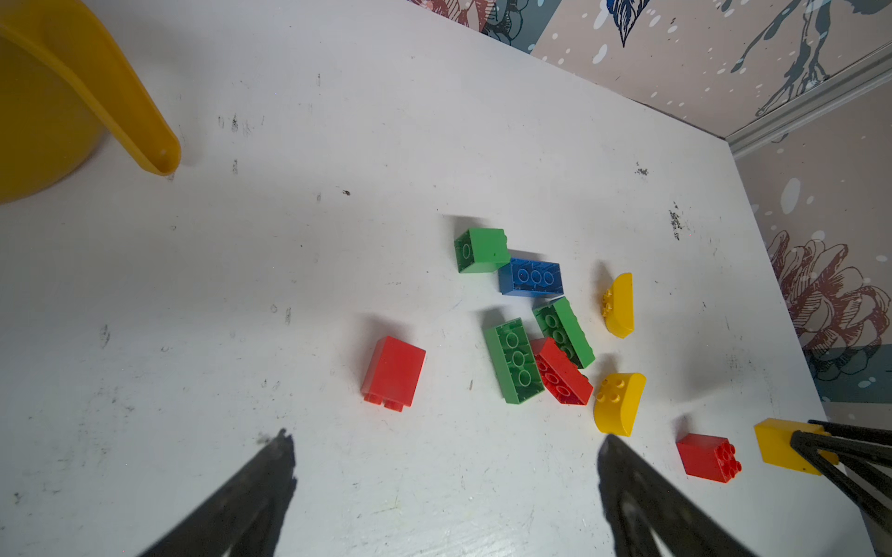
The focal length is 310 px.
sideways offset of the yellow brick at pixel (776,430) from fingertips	30.9cm right.
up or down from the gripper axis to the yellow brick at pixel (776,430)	Down.
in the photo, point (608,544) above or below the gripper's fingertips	Below.
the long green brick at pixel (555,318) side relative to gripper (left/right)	Right.
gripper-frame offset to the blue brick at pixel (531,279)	8.6cm right, 5.8cm down and 21.1cm forward.
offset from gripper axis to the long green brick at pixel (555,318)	10.9cm right and 8.7cm down.
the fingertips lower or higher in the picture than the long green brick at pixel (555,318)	Lower.
